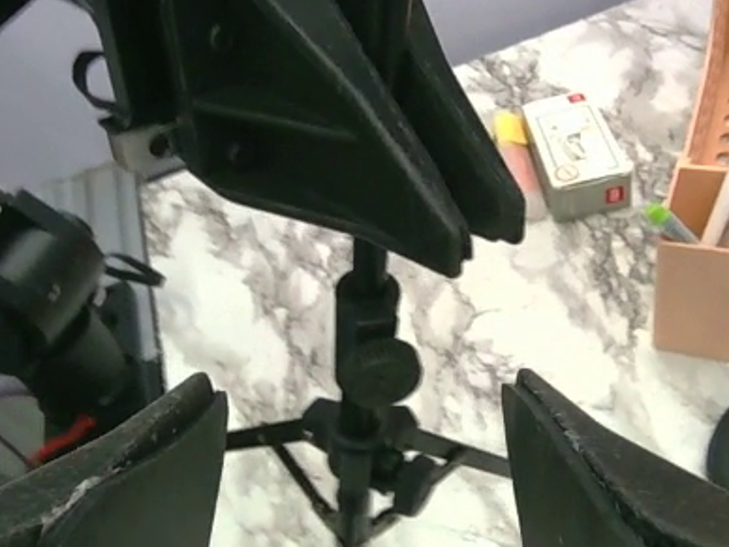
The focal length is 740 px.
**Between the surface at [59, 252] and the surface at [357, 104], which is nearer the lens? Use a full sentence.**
In this photo, of the surface at [357, 104] and the surface at [59, 252], the one closer to the camera is the surface at [357, 104].

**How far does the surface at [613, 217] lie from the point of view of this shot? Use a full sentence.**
Along the camera's viewing axis, the surface at [613, 217] is 20.3in out.

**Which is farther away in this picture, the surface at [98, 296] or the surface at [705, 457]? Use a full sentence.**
Out of the surface at [98, 296] and the surface at [705, 457], the one further from the camera is the surface at [98, 296].

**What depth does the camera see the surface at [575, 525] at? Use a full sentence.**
The camera is separated from the surface at [575, 525] by 3.5in.

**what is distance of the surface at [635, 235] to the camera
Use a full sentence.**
Relative to the camera, the surface at [635, 235] sits at a depth of 19.6in.

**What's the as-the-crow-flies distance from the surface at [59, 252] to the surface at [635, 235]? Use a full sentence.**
The segment joining the surface at [59, 252] and the surface at [635, 235] has a length of 14.5in.

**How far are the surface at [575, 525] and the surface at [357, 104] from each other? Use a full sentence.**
The actual distance between the surface at [575, 525] and the surface at [357, 104] is close to 3.8in.

